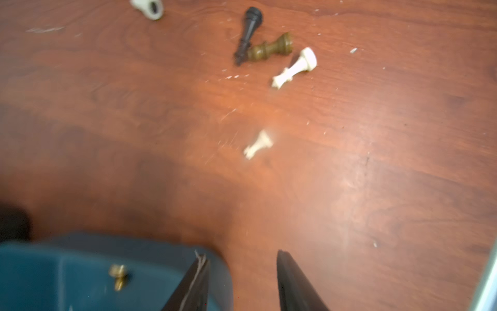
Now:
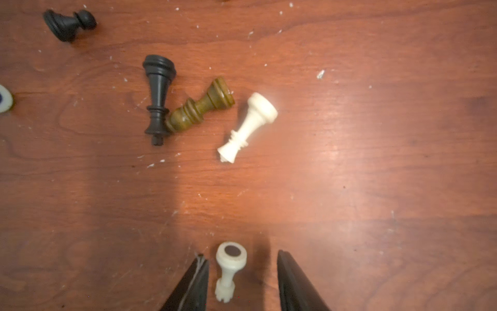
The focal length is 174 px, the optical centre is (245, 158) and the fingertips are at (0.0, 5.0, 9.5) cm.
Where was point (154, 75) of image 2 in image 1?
[250, 20]
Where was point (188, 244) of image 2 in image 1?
[236, 131]
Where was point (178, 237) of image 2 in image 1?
[231, 125]
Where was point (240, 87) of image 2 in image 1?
[298, 44]
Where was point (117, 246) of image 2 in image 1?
[195, 119]
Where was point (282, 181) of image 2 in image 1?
[304, 111]
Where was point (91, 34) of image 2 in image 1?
out of view
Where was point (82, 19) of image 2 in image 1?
out of view
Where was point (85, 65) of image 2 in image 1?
[207, 4]
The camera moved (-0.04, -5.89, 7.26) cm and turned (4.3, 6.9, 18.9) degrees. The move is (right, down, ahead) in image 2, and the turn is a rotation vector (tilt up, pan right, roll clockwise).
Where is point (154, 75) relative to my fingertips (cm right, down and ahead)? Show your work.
Same point in image 1: (250, 20)
Lens distortion: small, but non-square pixels can throw off triangulation
Estimated depth ≈ 10.2 cm
Right of the camera ≈ -5.3 cm
Down from the camera ≈ -4.5 cm
Offset = (right, down, depth) - fingertips = (-5.3, -4.5, 10.2) - (0.0, 5.0, 9.5) = (-5.3, -9.5, 0.7) cm
Between the fingers? no
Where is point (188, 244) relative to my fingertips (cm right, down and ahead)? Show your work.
Same point in image 1: (236, 131)
Lens distortion: small, but non-square pixels can throw off triangulation
Estimated depth ≈ 11.6 cm
Right of the camera ≈ -3.8 cm
Down from the camera ≈ 5.4 cm
Offset = (right, down, depth) - fingertips = (-3.8, 5.4, 11.6) - (0.0, 5.0, 9.5) = (-3.8, 0.4, 2.1) cm
Between the fingers? no
